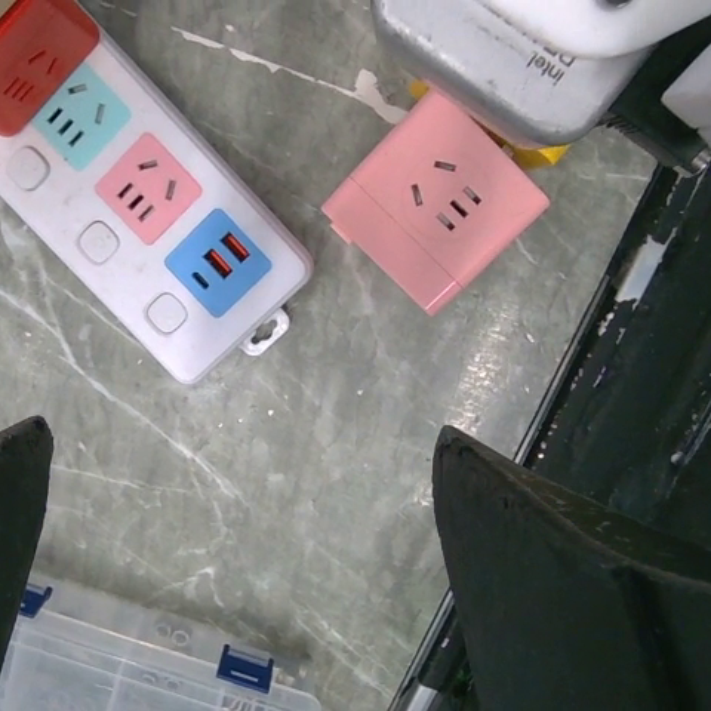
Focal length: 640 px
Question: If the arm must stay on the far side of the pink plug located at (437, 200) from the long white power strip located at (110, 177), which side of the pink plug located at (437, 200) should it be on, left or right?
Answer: Right

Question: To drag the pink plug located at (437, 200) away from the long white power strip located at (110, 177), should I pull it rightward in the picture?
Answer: Yes

